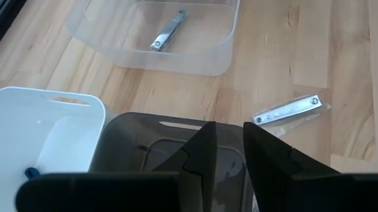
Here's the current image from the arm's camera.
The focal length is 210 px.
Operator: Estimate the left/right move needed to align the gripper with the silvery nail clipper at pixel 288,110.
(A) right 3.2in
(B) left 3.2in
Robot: (A) right 3.2in
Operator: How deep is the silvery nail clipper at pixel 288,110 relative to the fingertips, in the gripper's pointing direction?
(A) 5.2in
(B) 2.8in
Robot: (A) 5.2in
